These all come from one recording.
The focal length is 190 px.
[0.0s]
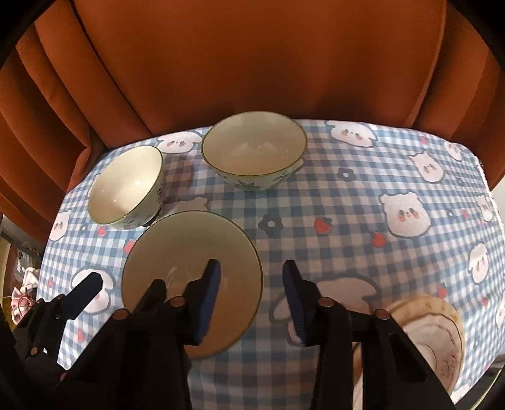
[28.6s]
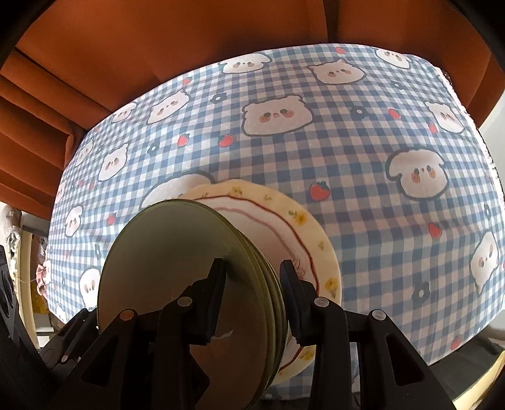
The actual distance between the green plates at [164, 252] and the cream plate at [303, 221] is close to 11.1 cm.
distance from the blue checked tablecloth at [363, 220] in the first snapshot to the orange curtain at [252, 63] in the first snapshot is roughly 29.0 cm
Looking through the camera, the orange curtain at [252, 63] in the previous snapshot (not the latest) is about 24.1 cm away.
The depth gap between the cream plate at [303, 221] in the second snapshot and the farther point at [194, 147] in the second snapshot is 10.9 cm.
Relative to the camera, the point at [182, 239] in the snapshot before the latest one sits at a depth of 17.4 cm.
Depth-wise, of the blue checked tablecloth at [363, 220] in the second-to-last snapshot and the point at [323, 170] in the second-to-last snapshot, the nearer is the blue checked tablecloth at [363, 220] in the second-to-last snapshot.
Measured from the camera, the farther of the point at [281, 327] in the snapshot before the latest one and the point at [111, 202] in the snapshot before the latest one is the point at [111, 202] in the snapshot before the latest one.
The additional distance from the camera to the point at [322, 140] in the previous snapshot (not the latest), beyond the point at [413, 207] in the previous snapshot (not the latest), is 8.2 cm.
